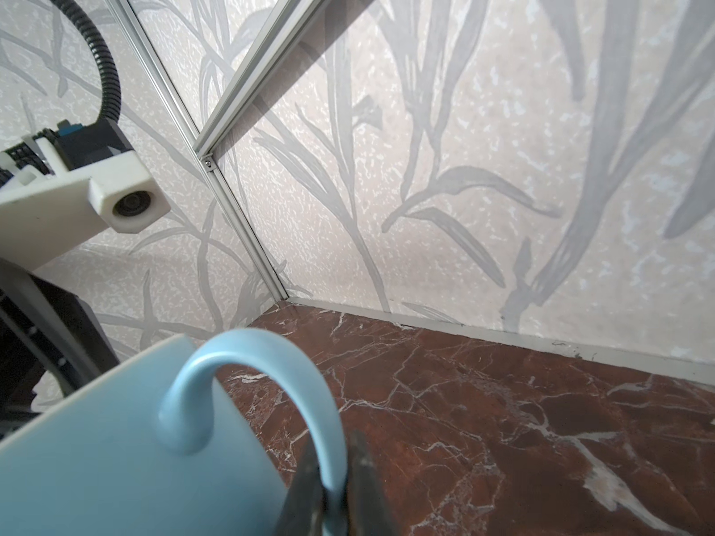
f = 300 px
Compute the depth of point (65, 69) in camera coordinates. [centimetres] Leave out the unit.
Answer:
55.0
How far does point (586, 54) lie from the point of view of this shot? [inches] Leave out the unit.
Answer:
8.9
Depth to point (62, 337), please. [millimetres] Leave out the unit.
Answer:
110
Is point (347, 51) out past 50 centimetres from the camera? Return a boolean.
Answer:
False
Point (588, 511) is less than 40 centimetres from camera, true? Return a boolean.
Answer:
True
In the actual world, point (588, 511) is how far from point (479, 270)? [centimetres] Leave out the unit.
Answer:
21.9
